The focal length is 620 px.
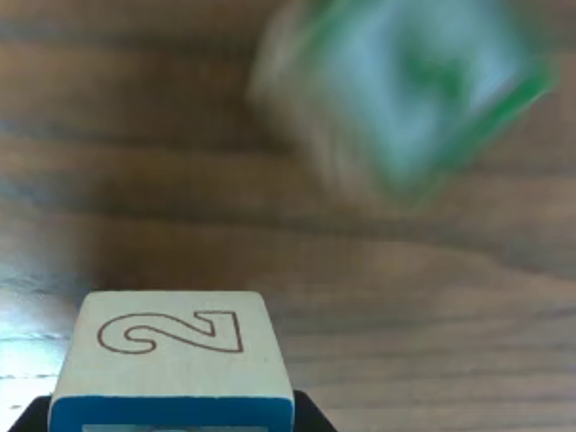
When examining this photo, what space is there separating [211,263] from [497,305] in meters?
0.058

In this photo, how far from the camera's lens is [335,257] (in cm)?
12.7

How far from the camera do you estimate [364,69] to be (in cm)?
12.4

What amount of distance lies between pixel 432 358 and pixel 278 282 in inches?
1.40

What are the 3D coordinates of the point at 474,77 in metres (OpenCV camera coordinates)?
(0.035, -0.027, 0.129)

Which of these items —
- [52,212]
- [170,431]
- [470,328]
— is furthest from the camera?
[470,328]

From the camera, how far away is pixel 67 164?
0.371 feet

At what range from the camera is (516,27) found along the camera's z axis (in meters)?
0.130

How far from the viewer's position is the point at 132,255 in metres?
0.118

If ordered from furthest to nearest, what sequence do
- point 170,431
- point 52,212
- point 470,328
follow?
1. point 470,328
2. point 52,212
3. point 170,431

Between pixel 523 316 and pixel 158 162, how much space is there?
3.16 inches

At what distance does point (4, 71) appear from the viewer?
0.109 meters

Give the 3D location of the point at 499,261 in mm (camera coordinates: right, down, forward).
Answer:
(41, 9, 134)

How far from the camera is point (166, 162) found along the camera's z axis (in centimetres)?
11.7

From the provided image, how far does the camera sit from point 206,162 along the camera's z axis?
0.119 meters

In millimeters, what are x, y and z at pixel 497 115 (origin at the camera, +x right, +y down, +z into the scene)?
(40, -20, 131)

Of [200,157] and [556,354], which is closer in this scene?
[200,157]

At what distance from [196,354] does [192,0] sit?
0.069m

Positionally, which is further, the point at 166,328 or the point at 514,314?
the point at 514,314

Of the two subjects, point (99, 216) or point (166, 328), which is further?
point (99, 216)

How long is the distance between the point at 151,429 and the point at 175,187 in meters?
0.057

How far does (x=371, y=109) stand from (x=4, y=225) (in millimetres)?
75

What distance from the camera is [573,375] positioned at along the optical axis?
0.461 feet
